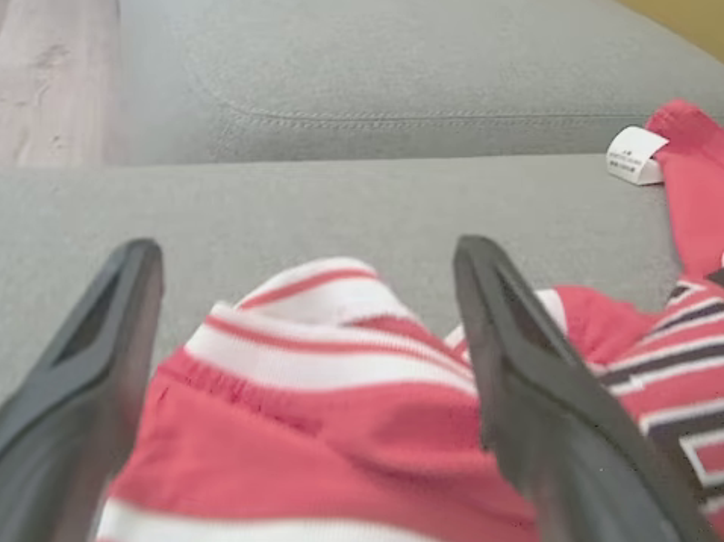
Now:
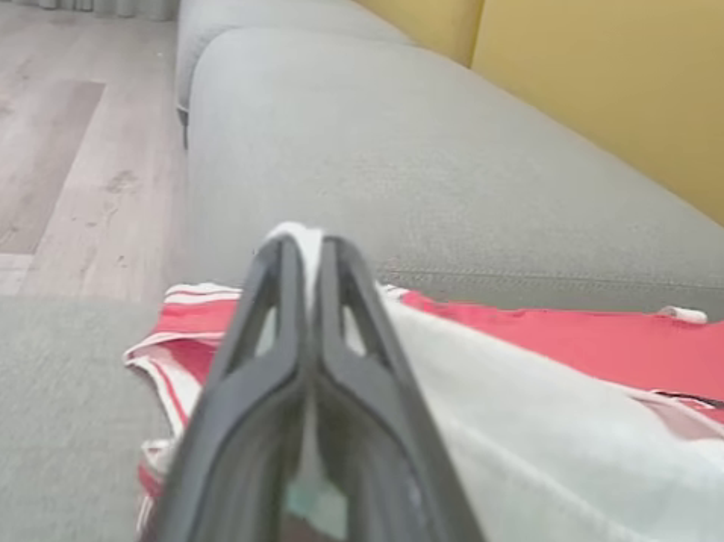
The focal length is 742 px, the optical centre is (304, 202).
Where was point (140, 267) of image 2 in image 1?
[78, 147]
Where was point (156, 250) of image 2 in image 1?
[95, 127]
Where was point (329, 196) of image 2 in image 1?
[270, 39]
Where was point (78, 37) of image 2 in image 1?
out of view
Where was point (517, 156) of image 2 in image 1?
out of view
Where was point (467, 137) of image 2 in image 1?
out of view
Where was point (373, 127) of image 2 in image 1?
out of view
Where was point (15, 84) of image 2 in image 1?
out of view
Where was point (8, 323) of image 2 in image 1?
out of view
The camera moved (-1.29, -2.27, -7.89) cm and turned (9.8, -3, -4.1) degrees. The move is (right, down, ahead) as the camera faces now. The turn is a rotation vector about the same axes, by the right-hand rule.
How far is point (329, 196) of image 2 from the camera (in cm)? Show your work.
In image 1: (270, 39)
Lens distortion: small
Corrected for the turn = (270, 39) rotated by (-9.8, 3, 4.1) degrees = (316, 168)
Disparity in y = 168 − 196 = -28 px
Pixels from centre = 168 − 202 = -34 px
Depth = (focal length × move down − pixels from centre × move ahead) ÷ disparity = (742 × (-2.27) − (-34) × (-7.89)) ÷ (-28) = (-1684.34 − 268.26) ÷ (-28) = -1952.6 ÷ (-28) = 69.7 cm
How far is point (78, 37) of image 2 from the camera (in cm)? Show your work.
In image 1: out of view, so can't triangulate
Estimated depth ≈ 290.5 cm
